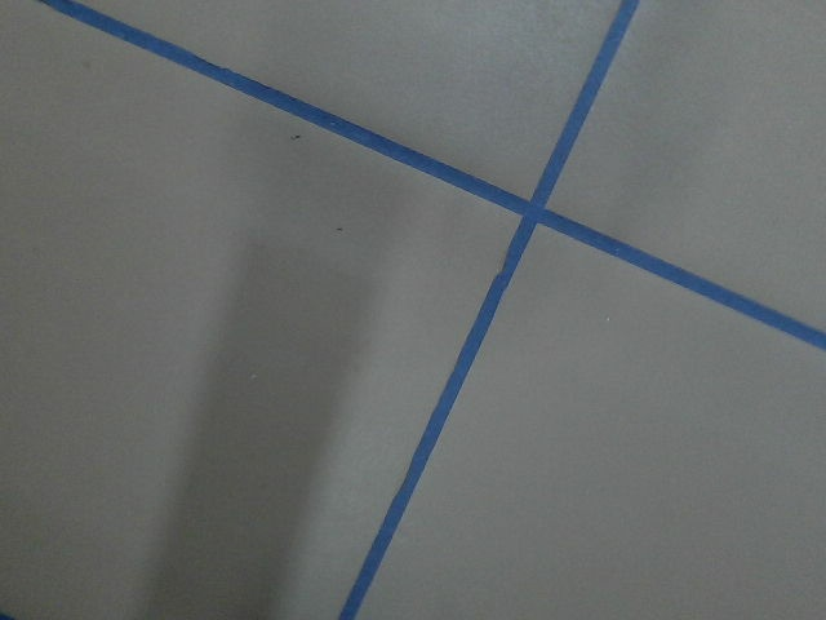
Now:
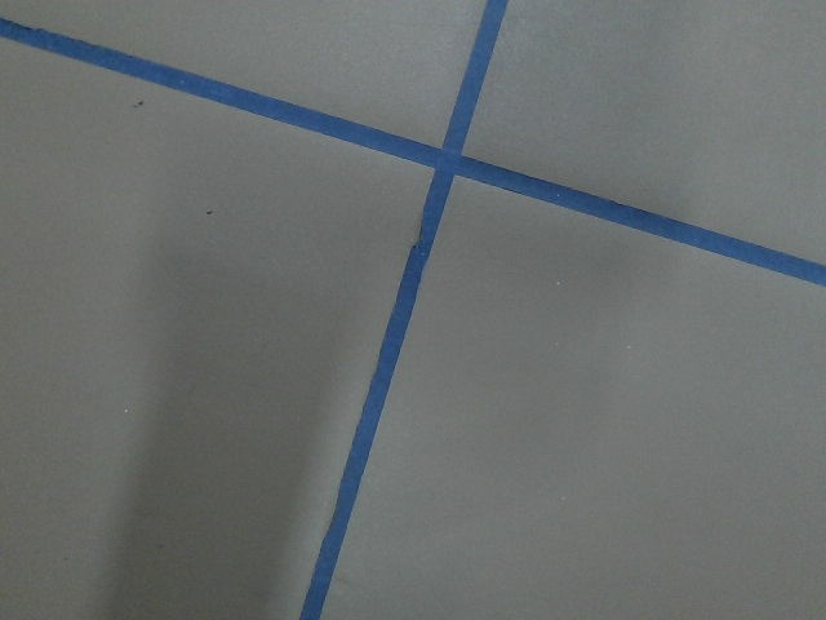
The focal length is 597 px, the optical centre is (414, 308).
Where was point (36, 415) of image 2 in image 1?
[182, 370]
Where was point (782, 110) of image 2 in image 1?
[807, 203]
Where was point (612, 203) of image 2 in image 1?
[660, 261]
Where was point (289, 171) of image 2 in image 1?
[407, 203]
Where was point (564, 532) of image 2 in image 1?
[587, 517]
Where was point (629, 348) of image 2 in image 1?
[658, 377]
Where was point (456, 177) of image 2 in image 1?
[538, 225]
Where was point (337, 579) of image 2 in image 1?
[401, 530]
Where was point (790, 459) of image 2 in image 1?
[777, 483]
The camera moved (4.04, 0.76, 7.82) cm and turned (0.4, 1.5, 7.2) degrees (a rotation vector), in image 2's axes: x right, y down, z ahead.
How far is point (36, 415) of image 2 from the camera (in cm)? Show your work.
In image 1: (182, 370)
Lens distortion: small
Without the rotation = (182, 370) rotated by (-0.4, -1.5, -7.2) degrees = (174, 405)
Parallax in x = 174 - 36 = 138 px
Pixels from centre = 174 - 414 = -240 px
Depth = (focal length * move right - pixels from centre * move ahead) / parallax = (597 * 4.04 - (-240) * 7.82) / 138 = (2411.88 - (-1876.8)) / 138 = 4288.68 / 138 = 31.1 cm
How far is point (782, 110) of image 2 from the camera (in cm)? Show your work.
In image 1: (807, 203)
Lens distortion: small
Without the rotation = (807, 203) rotated by (-0.4, -1.5, -7.2) degrees = (769, 162)
Parallax in y = 162 - 110 = 52 px
Pixels from centre = 162 - 308 = -146 px
Depth = (focal length * move down - pixels from centre * move ahead) / parallax = (597 * 0.76 - (-146) * 7.82) / 52 = (453.72 - (-1141.72)) / 52 = 1595.44 / 52 = 30.7 cm
